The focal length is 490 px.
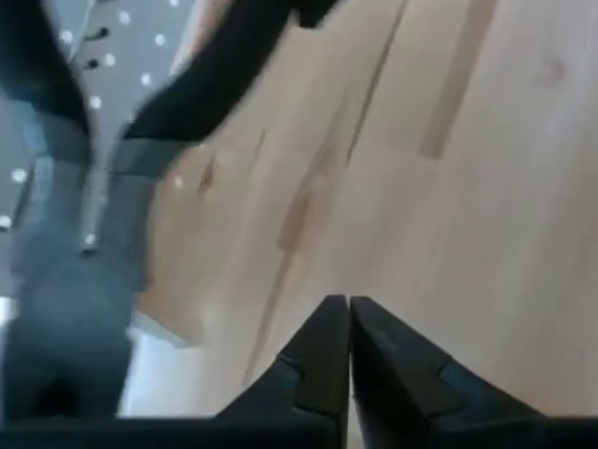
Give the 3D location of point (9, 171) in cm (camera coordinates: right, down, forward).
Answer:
(-14.4, -2.7, 24.3)

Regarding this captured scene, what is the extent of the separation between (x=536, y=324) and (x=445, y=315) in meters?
0.035

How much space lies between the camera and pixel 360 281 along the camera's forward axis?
226 mm

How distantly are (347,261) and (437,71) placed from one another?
9.8 centimetres

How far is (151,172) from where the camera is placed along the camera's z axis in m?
0.072

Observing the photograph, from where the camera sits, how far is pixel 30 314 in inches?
2.73

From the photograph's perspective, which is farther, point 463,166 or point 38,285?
point 463,166

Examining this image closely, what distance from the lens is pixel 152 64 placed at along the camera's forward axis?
0.292m

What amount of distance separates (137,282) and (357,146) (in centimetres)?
18.2

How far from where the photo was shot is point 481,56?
218 mm

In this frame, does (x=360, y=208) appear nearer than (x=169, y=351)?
Yes

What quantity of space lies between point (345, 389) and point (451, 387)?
1.4cm

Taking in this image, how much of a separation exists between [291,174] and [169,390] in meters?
0.138

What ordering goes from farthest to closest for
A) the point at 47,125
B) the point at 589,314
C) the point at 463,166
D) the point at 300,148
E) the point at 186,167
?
the point at 186,167 → the point at 300,148 → the point at 463,166 → the point at 589,314 → the point at 47,125

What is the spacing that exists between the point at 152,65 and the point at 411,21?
0.152 metres

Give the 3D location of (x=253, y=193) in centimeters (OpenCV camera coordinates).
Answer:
(-2.5, -1.7, 26.7)

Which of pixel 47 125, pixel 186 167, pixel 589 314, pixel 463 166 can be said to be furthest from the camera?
pixel 186 167

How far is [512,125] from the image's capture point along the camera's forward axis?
20.5 cm

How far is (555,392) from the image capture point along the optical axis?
179 millimetres

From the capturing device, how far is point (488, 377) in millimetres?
192

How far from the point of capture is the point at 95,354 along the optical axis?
72 mm

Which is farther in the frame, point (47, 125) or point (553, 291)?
point (553, 291)

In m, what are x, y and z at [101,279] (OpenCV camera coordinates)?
(-0.029, 0.008, 0.071)
